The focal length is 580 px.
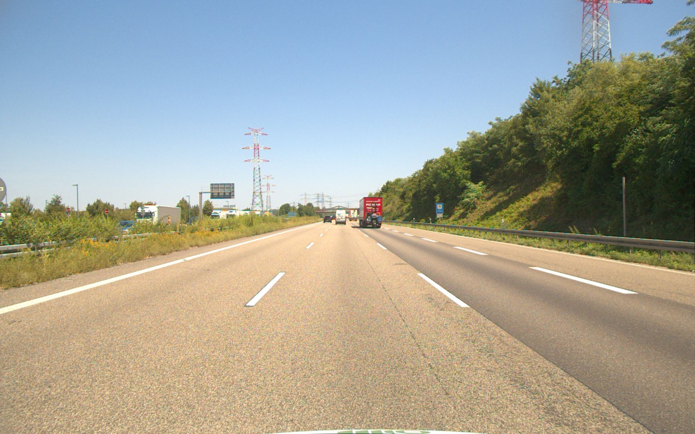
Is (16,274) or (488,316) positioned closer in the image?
(488,316)

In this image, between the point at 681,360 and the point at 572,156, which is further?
the point at 572,156

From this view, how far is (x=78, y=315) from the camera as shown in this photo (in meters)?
8.92

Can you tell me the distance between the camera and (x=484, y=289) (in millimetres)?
12221

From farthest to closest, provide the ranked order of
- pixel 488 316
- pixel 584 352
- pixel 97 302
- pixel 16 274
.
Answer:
1. pixel 16 274
2. pixel 97 302
3. pixel 488 316
4. pixel 584 352

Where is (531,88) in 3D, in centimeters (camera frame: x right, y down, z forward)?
(1767, -1184, 5783)

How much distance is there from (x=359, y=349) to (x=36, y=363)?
340 centimetres

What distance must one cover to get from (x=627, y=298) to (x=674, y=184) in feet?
58.8

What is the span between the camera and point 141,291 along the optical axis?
1179 centimetres

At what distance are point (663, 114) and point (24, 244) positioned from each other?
2943 cm

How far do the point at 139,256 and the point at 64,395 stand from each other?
1539 cm

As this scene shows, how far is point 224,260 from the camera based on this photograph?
19595 mm

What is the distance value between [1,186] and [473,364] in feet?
43.7

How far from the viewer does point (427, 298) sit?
35.7 ft

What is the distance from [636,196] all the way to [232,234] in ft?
76.7

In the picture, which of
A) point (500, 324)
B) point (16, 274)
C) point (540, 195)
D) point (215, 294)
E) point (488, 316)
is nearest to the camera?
point (500, 324)

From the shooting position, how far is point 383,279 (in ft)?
46.3

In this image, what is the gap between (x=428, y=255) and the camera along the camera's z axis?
74.3 ft

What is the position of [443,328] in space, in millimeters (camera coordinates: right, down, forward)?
(1231, 1507, 7988)

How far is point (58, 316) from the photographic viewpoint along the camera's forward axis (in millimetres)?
8788

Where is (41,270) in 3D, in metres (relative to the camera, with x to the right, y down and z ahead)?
(-7.23, 1.27, 13.58)

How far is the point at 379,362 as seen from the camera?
6.17 m
